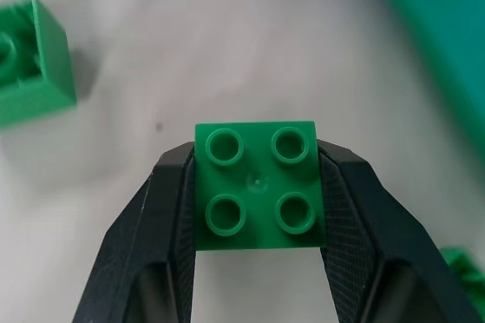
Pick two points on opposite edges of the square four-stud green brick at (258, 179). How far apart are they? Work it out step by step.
True size ≈ 3.1 cm
Endpoints: (257, 122), (261, 247)
Size in pixels = sqrt((261 - 257)^2 + (247 - 122)^2) = 125 px
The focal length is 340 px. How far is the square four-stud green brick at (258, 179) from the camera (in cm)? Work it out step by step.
Distance from the camera = focal length * true size / size in pixels = 340 * 3.1 / 125 = 8.4 cm
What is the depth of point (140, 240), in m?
0.061
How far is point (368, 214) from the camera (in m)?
0.063
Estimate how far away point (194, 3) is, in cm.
14.4
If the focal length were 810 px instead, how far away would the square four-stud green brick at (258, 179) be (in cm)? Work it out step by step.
Distance from the camera = focal length * true size / size in pixels = 810 * 3.1 / 125 = 20.1 cm
